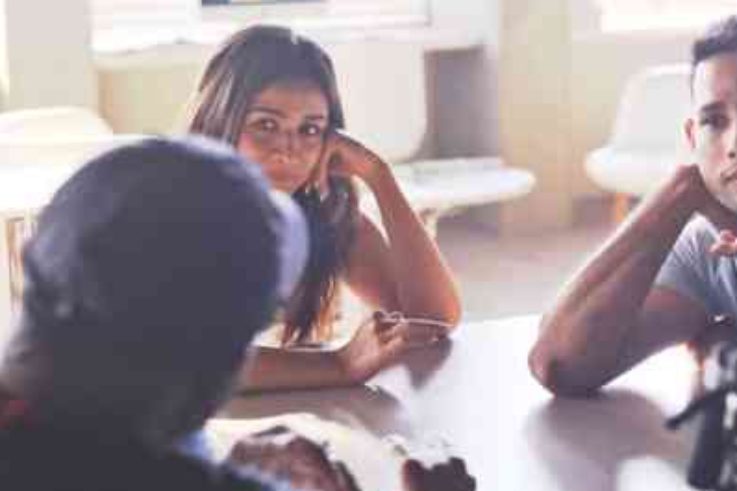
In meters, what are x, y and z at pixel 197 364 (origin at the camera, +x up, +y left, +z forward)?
(-0.08, 0.11, 1.14)

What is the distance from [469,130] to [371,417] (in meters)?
5.49

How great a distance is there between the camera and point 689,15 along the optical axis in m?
8.16

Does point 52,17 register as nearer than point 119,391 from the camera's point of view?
No

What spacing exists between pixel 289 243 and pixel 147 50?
5.84 metres

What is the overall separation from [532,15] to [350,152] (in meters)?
4.60

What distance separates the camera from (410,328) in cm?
250

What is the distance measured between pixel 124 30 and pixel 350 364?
5.11 m

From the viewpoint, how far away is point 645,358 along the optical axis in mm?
2429

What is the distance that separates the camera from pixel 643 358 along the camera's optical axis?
242 cm

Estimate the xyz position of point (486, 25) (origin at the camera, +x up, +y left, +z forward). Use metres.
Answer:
(0.90, -0.48, 7.37)

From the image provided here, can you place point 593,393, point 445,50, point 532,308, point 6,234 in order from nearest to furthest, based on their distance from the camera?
point 593,393 → point 6,234 → point 532,308 → point 445,50

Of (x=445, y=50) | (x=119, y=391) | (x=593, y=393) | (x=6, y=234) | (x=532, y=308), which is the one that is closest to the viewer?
(x=119, y=391)

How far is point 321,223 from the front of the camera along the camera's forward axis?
2870 mm

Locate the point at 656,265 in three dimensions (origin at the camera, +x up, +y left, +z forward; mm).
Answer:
(-28, -402, 2486)

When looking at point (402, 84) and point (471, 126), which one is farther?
point (471, 126)

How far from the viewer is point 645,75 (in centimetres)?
666

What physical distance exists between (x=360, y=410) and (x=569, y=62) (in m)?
5.47

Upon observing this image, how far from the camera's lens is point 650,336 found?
246cm

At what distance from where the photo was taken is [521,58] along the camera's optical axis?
7349 millimetres

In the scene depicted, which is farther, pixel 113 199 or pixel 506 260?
pixel 506 260

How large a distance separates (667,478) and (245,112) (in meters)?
1.08

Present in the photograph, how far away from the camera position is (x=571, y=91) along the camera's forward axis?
7.78 meters
